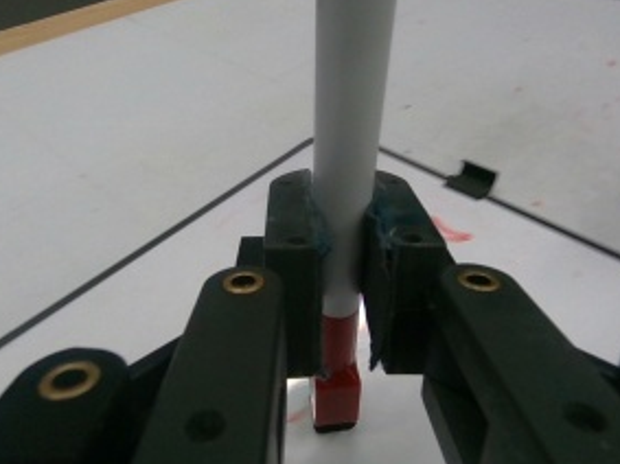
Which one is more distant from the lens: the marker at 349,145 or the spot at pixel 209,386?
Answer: marker at 349,145
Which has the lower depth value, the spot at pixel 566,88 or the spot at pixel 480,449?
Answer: spot at pixel 480,449
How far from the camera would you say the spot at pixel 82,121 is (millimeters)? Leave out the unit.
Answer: 246
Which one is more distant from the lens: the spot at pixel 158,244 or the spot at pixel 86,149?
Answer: spot at pixel 86,149
